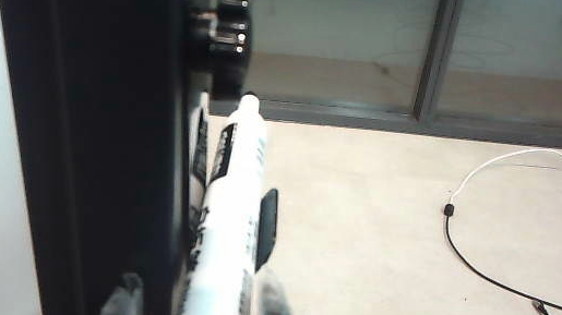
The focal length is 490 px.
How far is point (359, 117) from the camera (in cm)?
194.1
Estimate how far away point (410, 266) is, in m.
1.315
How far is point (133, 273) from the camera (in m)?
0.099
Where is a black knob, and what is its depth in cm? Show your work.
Position in the image: (220, 35)
Endpoints: (191, 41), (250, 43)
Span in the image = √((250 - 191)² + (43 - 41)²) = 59 px
Real span ≈ 1.1 cm
Depth = focal length × real span / span in the image = 490 × 1.1 / 59 = 9.1 cm
